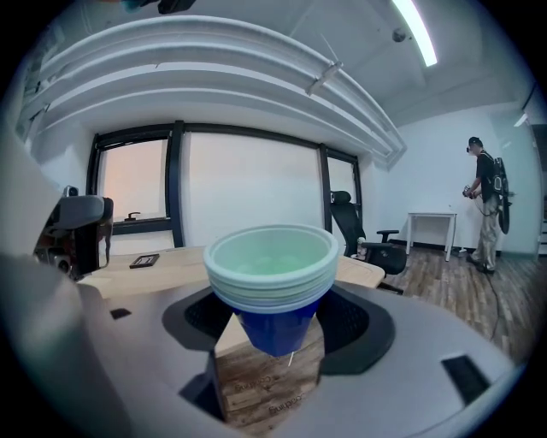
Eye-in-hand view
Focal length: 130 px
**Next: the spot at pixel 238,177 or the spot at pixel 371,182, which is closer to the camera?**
spot at pixel 238,177

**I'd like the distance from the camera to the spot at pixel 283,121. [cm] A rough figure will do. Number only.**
110

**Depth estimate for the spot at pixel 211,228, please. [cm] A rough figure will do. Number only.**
109

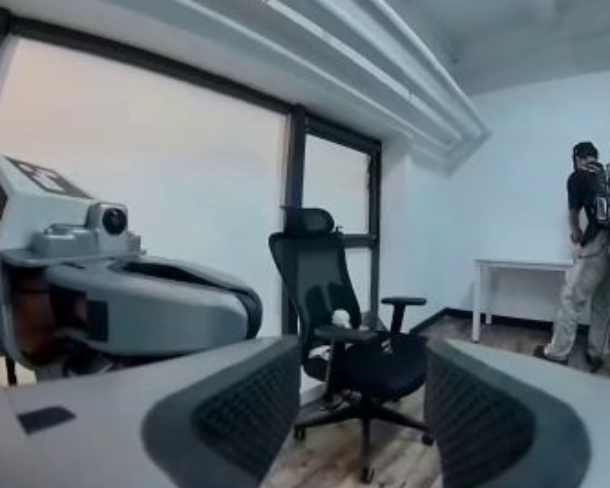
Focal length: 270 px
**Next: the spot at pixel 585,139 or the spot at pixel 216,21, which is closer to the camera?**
spot at pixel 216,21

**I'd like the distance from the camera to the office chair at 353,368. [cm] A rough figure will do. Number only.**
103

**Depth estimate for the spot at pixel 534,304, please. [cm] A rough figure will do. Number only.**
212

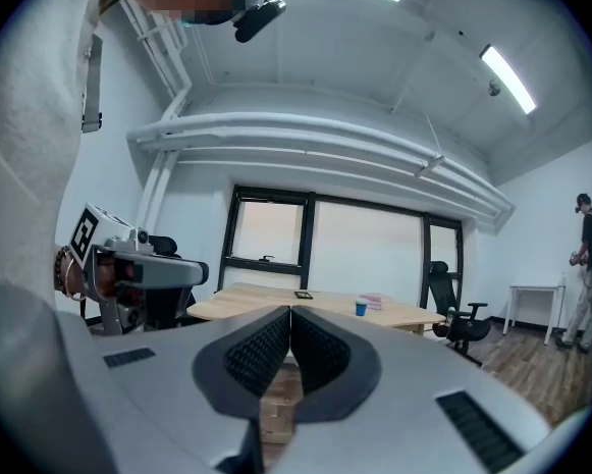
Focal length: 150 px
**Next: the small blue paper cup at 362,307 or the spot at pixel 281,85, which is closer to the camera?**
small blue paper cup at 362,307

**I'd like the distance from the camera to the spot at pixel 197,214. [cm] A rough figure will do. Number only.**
137

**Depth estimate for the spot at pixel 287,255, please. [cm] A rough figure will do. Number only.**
170

